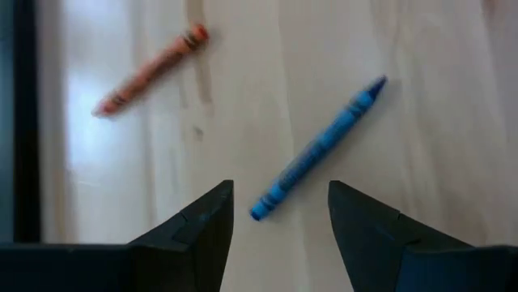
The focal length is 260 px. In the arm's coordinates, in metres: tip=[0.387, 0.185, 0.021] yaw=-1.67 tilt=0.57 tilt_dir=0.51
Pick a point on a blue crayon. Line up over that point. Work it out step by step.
Blue crayon: pixel (316, 151)
Where the gripper would land: (298, 191)
Gap right in the picture ≈ 0.010 m
Gap up in the picture ≈ 0.020 m
Picture right, in the arm's axes = (cos(yaw), sin(yaw)) = (cos(-1.67), sin(-1.67)) = (-0.099, -0.995)
Picture up, in the arm's axes = (-sin(yaw), cos(yaw)) = (0.995, -0.099)
Move = gap right * picture right + gap up * picture up = 0.010 * (-0.099, -0.995) + 0.020 * (0.995, -0.099) = (0.019, -0.012) m
Target = tip + move = (0.387, 0.185) + (0.019, -0.012) = (0.406, 0.173) m
Distance to move = sqrt(0.019^2 + (-0.012)^2) = 0.022 m
Lined up already (within 0.02 m)? 0.022 >= 0.02, so no
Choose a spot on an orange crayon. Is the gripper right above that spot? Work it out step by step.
Orange crayon: pixel (191, 40)
Where the gripper would land: (298, 191)
Gap right in the picture ≈ -0.060 m
Gap up in the picture ≈ 0.088 m
Picture right, in the arm's axes = (cos(yaw), sin(yaw)) = (cos(-1.67), sin(-1.67)) = (-0.099, -0.995)
Picture up, in the arm's axes = (-sin(yaw), cos(yaw)) = (0.995, -0.099)
Move = gap right * picture right + gap up * picture up = -0.060 * (-0.099, -0.995) + 0.088 * (0.995, -0.099) = (0.093, 0.051) m
Target = tip + move = (0.387, 0.185) + (0.093, 0.051) = (0.480, 0.236) m
Distance to move = sqrt(0.093^2 + 0.051^2) = 0.106 m
Lined up (within 0.02 m)? 0.106 >= 0.02, so no
